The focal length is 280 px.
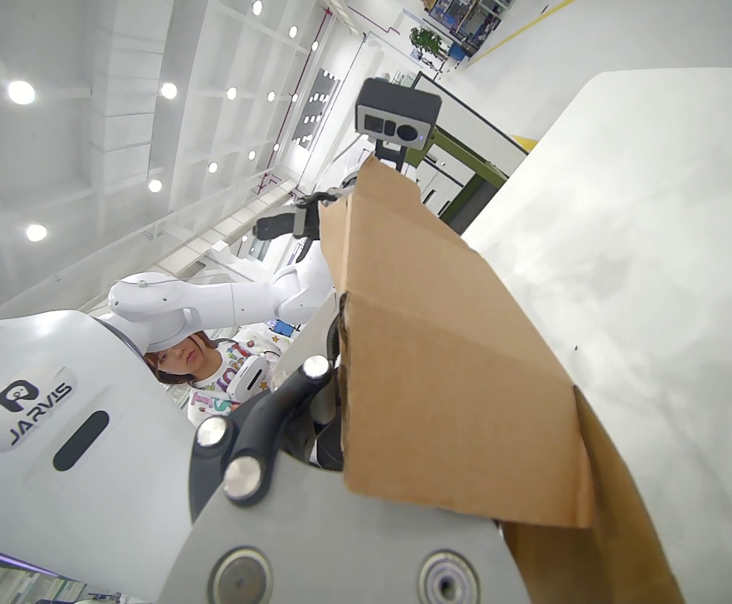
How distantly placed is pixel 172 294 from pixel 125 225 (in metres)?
5.173

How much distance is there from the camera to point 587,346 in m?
0.240

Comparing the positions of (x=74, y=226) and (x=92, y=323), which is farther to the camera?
(x=74, y=226)

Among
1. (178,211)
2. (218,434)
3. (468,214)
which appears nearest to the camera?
(218,434)

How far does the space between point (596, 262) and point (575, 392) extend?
0.874 feet

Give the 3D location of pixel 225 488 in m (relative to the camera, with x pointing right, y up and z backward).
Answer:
(-0.027, -0.040, -0.051)

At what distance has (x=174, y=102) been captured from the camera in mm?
3886

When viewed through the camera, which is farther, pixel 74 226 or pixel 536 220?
pixel 74 226

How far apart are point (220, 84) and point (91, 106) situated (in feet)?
6.169

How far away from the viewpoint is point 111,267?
405.3 cm

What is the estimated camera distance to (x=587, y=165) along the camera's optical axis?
1.089ft

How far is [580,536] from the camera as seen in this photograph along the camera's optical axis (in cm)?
6.0

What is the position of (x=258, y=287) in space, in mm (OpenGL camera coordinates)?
(-212, -3, -557)

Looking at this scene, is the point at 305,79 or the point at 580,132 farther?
the point at 305,79

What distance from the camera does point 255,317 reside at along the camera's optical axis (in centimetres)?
55.2

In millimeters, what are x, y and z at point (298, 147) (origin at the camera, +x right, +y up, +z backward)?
(-1407, 3092, -5998)

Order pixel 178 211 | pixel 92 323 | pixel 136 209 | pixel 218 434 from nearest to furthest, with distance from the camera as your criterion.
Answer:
pixel 218 434, pixel 92 323, pixel 136 209, pixel 178 211

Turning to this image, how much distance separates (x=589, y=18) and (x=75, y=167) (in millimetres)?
5570

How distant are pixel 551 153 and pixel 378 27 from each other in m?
6.061

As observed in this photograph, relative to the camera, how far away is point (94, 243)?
12.605ft

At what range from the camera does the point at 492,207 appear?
0.511 meters

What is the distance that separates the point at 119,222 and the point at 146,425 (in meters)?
5.279

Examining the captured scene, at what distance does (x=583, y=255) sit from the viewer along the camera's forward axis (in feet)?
0.942
